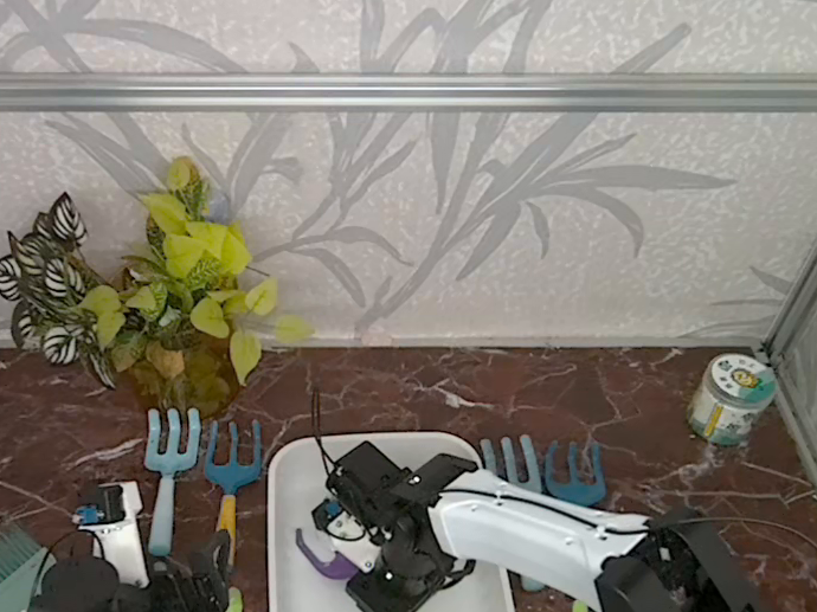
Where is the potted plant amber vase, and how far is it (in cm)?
(174, 317), 102.5 cm
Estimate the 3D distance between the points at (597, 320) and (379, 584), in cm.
59.9
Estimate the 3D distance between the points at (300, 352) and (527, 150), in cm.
40.3
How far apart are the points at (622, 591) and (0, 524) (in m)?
0.762
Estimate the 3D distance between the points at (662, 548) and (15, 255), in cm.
76.0
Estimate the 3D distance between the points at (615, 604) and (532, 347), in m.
0.731
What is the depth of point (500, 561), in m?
0.672
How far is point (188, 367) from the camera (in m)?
1.095
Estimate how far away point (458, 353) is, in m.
1.229
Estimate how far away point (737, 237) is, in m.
1.141
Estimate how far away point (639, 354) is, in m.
1.222
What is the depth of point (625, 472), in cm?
109.8
